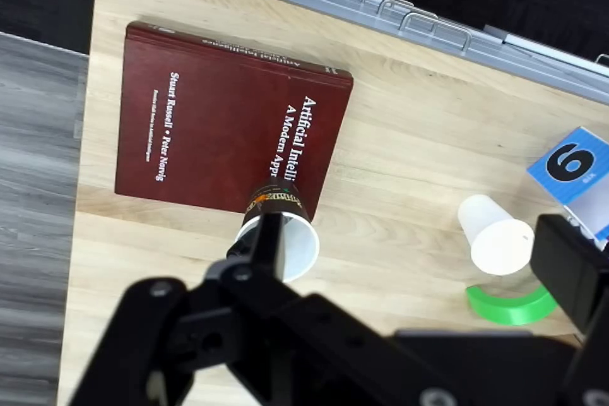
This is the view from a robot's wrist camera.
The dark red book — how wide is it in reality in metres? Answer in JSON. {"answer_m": 0.239}
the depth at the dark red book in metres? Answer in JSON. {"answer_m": 0.518}
